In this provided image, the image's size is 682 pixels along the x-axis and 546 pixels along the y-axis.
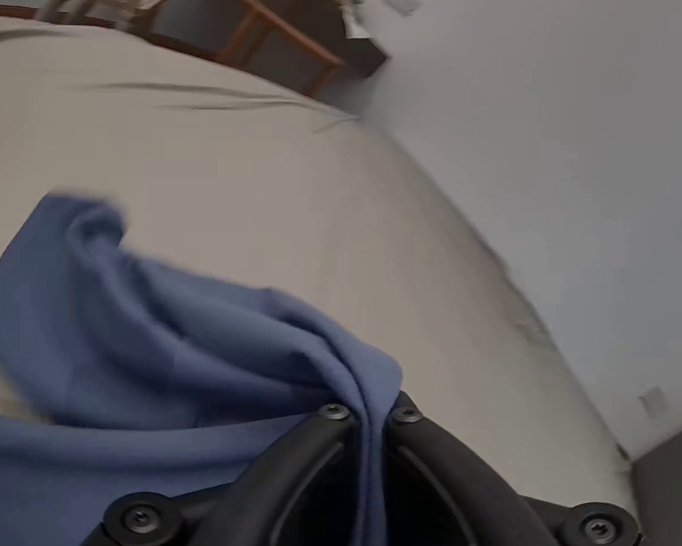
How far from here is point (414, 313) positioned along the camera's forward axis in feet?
1.535

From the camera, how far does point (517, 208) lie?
1.120m

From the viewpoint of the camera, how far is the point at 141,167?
0.885ft

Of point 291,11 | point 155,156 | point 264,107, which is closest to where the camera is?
point 155,156

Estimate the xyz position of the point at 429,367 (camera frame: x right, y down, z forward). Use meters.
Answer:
(0.115, 0.128, 0.404)

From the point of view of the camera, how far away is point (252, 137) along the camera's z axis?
45.5 centimetres

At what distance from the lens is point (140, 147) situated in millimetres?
282

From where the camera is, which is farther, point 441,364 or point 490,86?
point 490,86

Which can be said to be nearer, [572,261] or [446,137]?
[572,261]

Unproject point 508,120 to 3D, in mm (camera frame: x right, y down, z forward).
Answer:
(661, -608, 1061)

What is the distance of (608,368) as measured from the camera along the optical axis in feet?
3.313

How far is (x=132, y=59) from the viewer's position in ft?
1.124

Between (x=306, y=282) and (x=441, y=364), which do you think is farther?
(x=441, y=364)

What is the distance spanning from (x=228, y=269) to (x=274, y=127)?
0.355 m

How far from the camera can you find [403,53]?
47.88 inches

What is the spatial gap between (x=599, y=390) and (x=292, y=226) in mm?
1470

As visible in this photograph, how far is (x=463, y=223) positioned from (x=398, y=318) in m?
0.870

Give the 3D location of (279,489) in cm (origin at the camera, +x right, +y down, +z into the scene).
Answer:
(-1.5, 4.8, 6.0)

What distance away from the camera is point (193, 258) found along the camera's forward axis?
0.262 meters

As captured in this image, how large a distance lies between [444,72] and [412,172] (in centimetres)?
52.7

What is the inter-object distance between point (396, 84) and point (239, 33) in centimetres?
77.2

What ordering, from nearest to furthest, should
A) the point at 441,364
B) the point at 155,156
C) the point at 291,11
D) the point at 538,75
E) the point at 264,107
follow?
the point at 155,156
the point at 441,364
the point at 264,107
the point at 291,11
the point at 538,75

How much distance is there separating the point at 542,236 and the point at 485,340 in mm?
752
